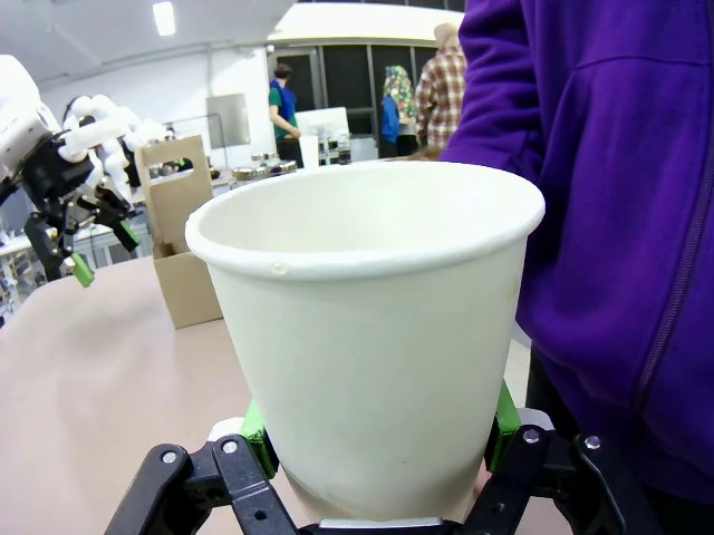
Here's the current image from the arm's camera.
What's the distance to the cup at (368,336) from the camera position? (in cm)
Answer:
6.8 centimeters
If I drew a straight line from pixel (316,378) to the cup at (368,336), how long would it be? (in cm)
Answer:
1.5 centimeters
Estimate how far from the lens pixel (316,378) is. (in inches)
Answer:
2.9 inches
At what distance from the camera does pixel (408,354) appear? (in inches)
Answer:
2.8 inches
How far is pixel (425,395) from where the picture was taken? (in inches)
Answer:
3.0 inches
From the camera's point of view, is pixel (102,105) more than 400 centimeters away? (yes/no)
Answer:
no
